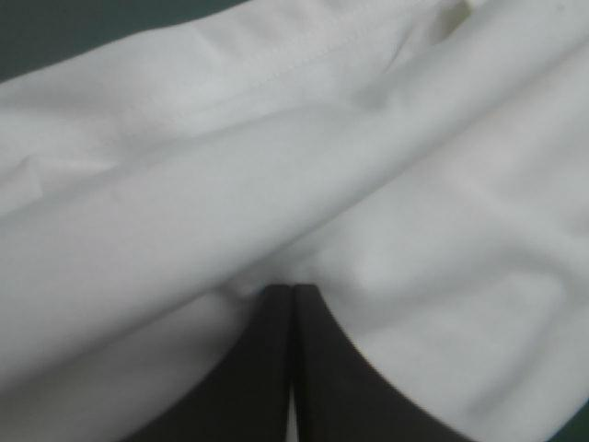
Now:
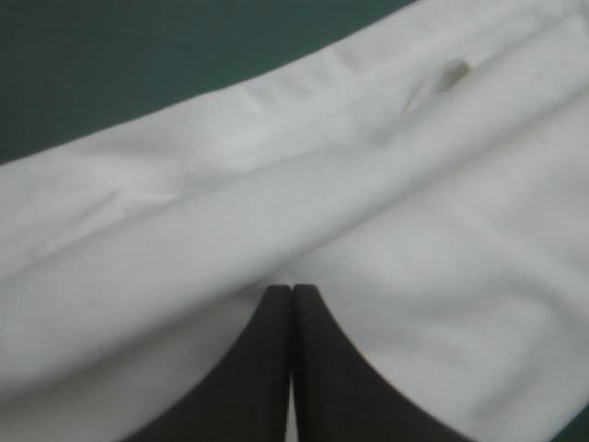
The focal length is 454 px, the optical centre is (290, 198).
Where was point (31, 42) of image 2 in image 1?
out of view
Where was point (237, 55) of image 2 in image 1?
out of view
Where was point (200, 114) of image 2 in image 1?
[139, 59]
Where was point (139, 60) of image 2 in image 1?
out of view
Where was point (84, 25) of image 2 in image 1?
out of view
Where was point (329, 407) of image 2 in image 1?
on the gripper
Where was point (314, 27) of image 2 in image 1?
out of view
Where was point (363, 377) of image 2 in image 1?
on the gripper
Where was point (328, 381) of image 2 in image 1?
on the gripper
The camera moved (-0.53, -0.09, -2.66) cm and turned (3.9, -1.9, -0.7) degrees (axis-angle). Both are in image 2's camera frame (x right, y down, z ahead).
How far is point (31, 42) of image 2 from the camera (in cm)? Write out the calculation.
Match in image 1: out of view, so can't triangulate
Depth by eye ~ 14.2 cm
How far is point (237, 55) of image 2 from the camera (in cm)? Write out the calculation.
Match in image 1: out of view, so can't triangulate
Depth by eye ~ 16.2 cm
